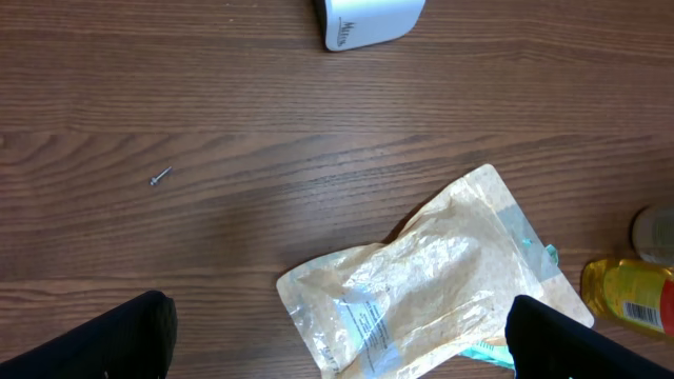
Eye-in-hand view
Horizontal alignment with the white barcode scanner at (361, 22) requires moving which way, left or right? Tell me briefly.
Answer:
Right for the white barcode scanner at (361, 22).
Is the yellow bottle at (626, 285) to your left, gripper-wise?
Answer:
Nope.
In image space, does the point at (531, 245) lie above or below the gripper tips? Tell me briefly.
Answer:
The point at (531, 245) appears above the gripper tips in the shot.
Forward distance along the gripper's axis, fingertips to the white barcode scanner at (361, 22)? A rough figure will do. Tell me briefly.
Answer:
Roughly 25 centimetres ahead of the tips.
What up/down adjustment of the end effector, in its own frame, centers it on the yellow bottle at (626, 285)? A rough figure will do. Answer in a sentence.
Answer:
Move the gripper 14 centimetres down.
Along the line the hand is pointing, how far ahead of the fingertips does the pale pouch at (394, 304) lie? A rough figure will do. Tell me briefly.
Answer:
About 15 centimetres along the axis.
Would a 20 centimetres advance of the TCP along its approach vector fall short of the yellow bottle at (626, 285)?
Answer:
Nope.
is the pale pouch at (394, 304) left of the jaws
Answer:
Nope.
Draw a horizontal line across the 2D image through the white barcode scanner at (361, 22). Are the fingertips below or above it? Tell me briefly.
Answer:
In the 2D image, the fingertips are below the white barcode scanner at (361, 22).
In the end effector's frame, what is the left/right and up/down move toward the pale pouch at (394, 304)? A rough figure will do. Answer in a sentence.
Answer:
The gripper should go 5 centimetres right and 14 centimetres down.
